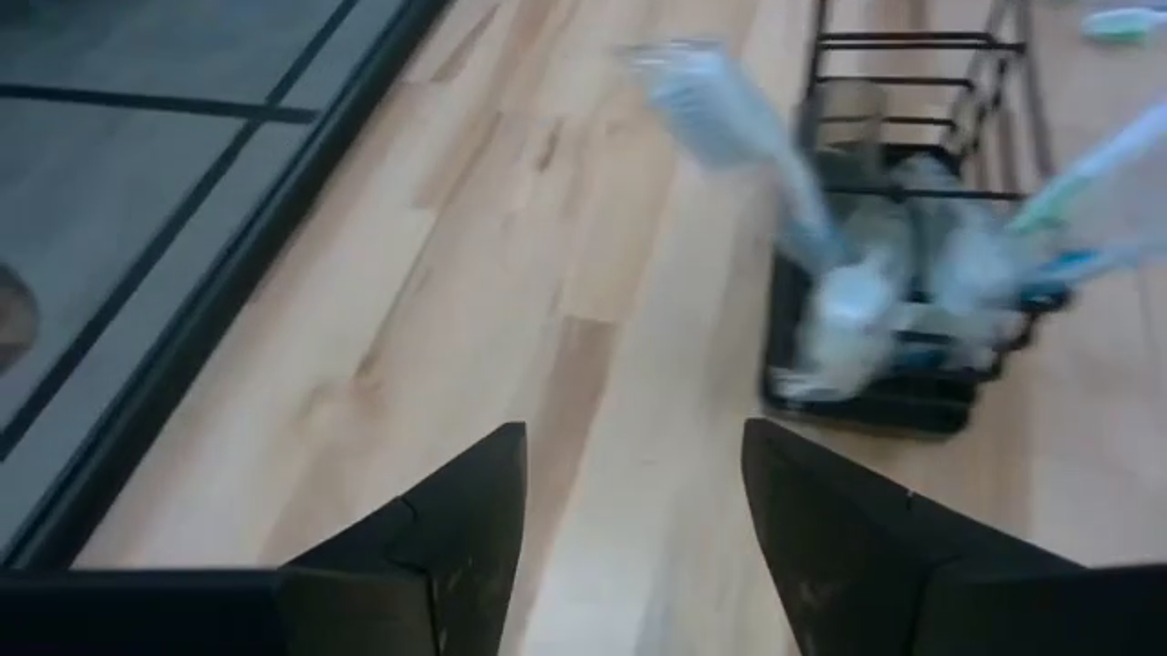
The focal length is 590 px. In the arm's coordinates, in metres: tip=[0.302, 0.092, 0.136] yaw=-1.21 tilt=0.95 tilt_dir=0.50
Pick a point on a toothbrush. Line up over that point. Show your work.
Toothbrush: at (1043, 210)
Where the gripper would land: (689, 588)
Offset right in the picture ≈ 0.107 m
Offset up in the picture ≈ 0.068 m
Picture right, in the arm's axes = (cos(yaw), sin(yaw)) = (cos(-1.21), sin(-1.21)) = (0.353, -0.936)
Picture up, in the arm's axes = (-sin(yaw), cos(yaw)) = (0.936, 0.353)
Move = offset right · picture right + offset up · picture up = 0.107 · (0.353, -0.936) + 0.068 · (0.936, 0.353) = (0.101, -0.076) m
New position = tip + move = (0.302, 0.092) + (0.101, -0.076) = (0.403, 0.016) m
Distance to move = √(0.101² + (-0.076)²) = 0.126 m
Lined up to begin with (within 0.02 m)? 0.126 ≥ 0.02, so no
